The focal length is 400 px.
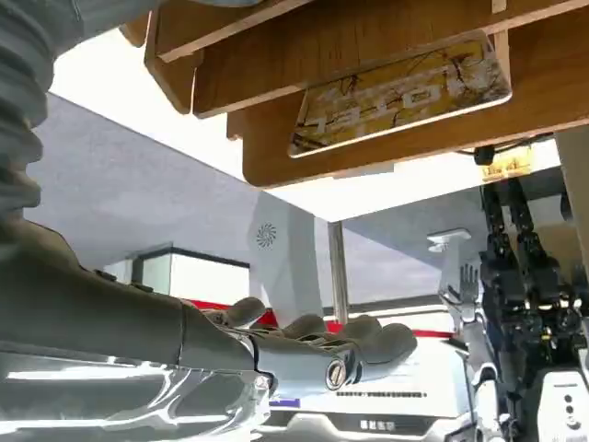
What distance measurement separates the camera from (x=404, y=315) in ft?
23.42

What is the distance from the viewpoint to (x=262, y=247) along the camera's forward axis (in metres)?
1.53

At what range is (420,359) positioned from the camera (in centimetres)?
734.1

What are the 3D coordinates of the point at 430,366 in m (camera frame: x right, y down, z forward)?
(2.514, 2.684, 7.223)

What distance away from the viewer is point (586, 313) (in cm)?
185.3

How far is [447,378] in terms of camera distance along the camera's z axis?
7.04 m

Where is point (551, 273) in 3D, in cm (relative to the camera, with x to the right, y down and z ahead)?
(124.5, 25.2, 186.5)

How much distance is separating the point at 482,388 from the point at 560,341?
444 millimetres

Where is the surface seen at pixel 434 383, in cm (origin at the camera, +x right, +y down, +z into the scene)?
(256.8, 297.2, 712.5)

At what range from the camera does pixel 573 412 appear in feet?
5.25

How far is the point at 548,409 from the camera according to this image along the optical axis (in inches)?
63.77

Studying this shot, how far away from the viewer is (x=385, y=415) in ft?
24.32

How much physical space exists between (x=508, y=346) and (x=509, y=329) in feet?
0.27

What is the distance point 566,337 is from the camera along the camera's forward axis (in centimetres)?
177.7

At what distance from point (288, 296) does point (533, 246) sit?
4.404 ft
